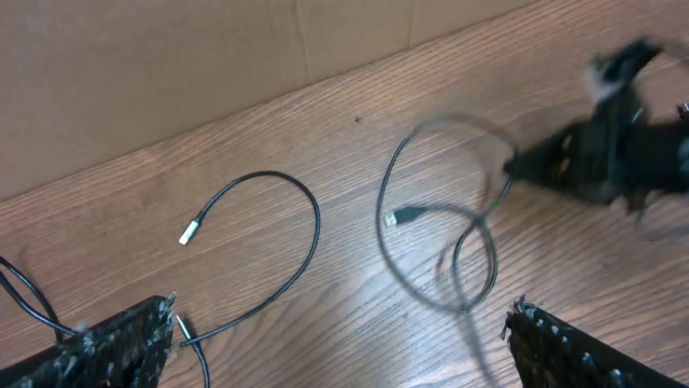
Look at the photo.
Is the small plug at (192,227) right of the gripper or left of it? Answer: left
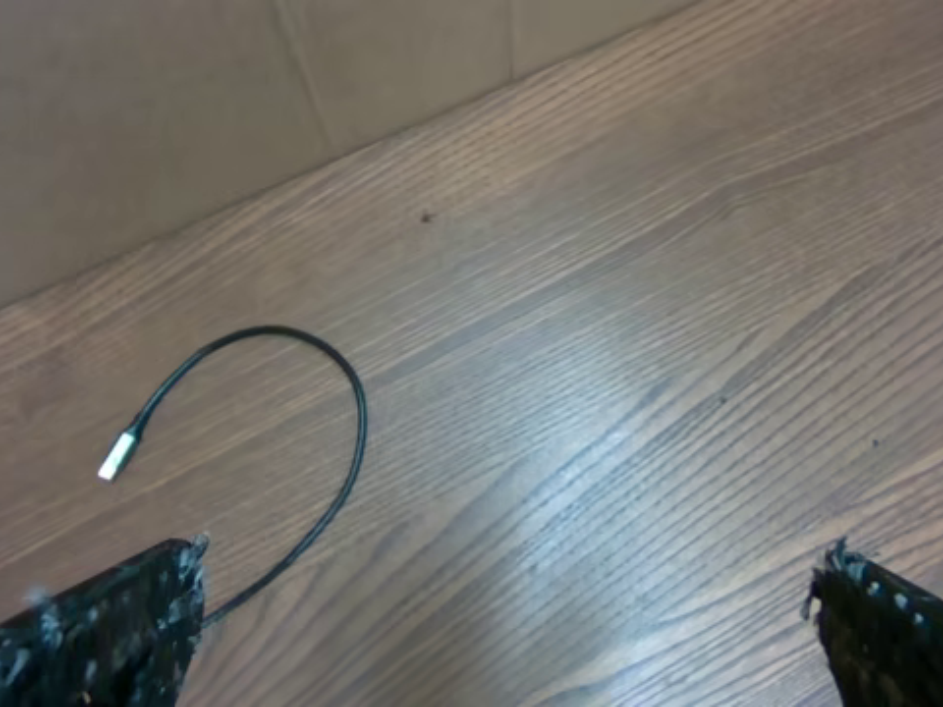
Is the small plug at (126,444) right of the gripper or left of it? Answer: left
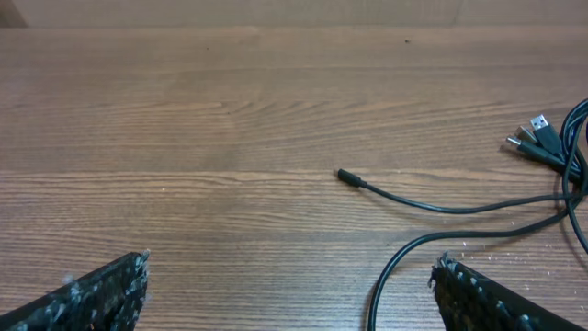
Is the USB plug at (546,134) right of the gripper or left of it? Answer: right
